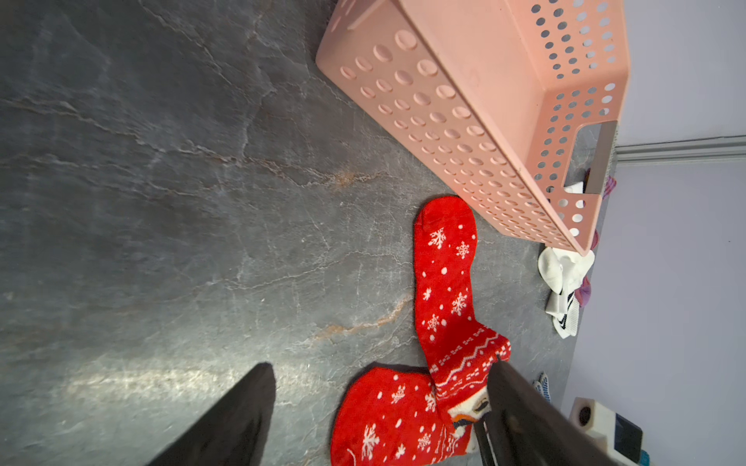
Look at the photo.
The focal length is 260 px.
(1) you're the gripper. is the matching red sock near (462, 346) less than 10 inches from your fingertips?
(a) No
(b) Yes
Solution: b
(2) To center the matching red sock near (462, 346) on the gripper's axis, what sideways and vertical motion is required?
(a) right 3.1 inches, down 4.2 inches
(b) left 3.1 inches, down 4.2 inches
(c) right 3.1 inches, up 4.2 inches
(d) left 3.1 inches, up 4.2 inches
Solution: a
